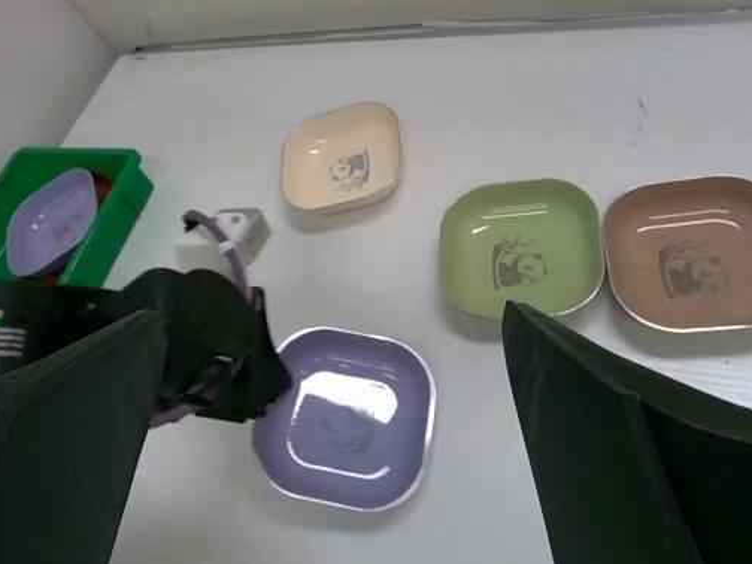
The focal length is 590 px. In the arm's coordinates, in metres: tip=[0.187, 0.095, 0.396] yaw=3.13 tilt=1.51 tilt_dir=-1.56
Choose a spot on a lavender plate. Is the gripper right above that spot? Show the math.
Lavender plate: at (342, 440)
Where the gripper would land: (515, 548)
Error right in the picture ≈ -0.132 m
Error up in the picture ≈ 0.089 m
Picture right, in the arm's axes = (cos(yaw), sin(yaw)) = (cos(3.13), sin(3.13)) = (-1.000, 0.012)
Picture up, in the arm's axes = (-sin(yaw), cos(yaw)) = (-0.012, -1.000)
Move = error right * picture right + error up * picture up = -0.132 * (-1.000, 0.012) + 0.089 * (-0.012, -1.000) = (0.131, -0.091) m
Goal = tip + move = (0.187, 0.095) + (0.131, -0.091) = (0.318, 0.004) m
Distance to move = sqrt(0.131^2 + (-0.091)^2) = 0.160 m
Lined up (within 0.02 m)? 0.160 >= 0.02, so no
